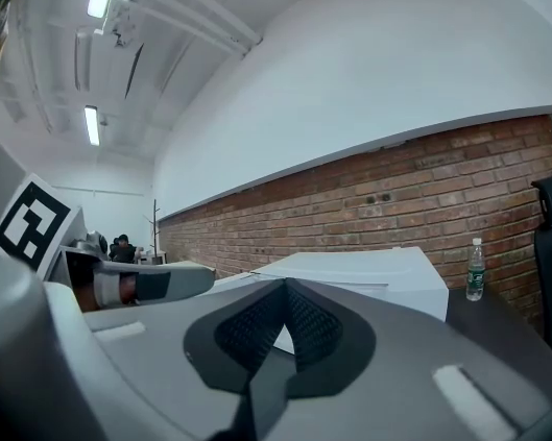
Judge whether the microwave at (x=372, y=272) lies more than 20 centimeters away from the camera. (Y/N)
Y
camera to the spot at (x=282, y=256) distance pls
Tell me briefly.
Relative to the camera, the spot at (x=282, y=256) sits at a depth of 99.3 centimeters.
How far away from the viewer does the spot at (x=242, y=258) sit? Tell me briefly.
In camera coordinates, the spot at (x=242, y=258) has a depth of 124.7 centimeters.
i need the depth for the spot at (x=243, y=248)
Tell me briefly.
The spot at (x=243, y=248) lies at roughly 123.6 centimeters from the camera.
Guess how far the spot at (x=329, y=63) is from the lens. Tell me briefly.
The depth of the spot at (x=329, y=63) is 57.5 centimeters.
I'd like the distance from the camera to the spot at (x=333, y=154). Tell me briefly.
In camera coordinates, the spot at (x=333, y=154) has a depth of 64.5 centimeters.
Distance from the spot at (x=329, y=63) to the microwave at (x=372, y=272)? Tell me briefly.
distance from the microwave at (x=372, y=272) to the spot at (x=329, y=63) is roughly 100.0 centimeters
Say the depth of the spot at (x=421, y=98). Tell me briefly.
The distance between the lens and the spot at (x=421, y=98) is 35.7 centimeters.
